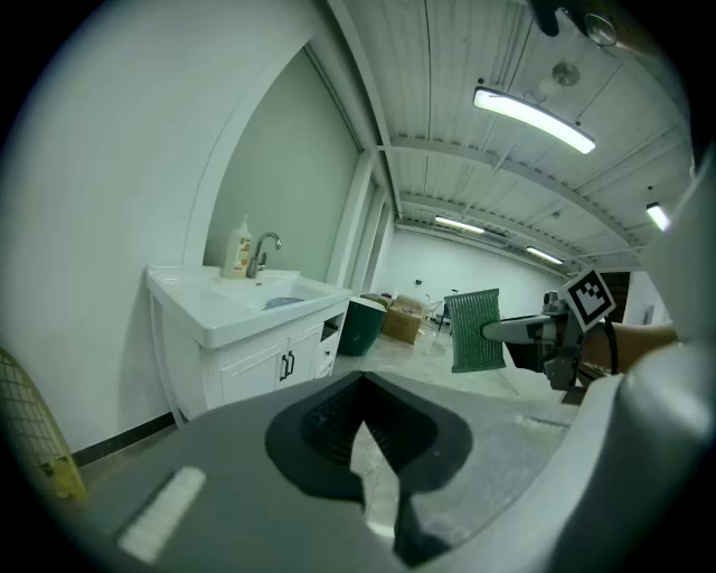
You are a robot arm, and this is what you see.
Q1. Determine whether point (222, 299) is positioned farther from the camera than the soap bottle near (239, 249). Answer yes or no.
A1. No

